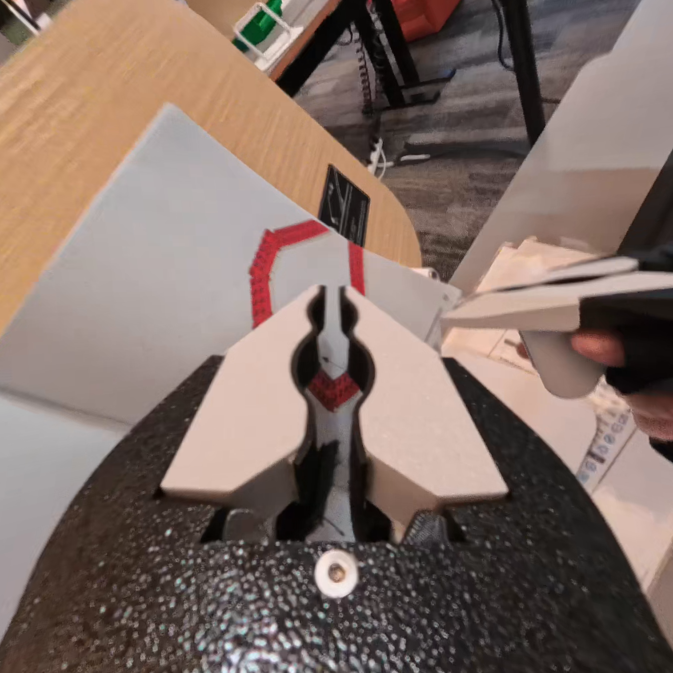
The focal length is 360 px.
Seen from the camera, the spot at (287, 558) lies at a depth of five centimetres.
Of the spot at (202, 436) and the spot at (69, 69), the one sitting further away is the spot at (69, 69).
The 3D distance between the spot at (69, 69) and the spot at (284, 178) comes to nine centimetres.
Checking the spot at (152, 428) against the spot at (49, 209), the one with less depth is the spot at (152, 428).
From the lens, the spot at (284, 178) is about nineteen centimetres away.
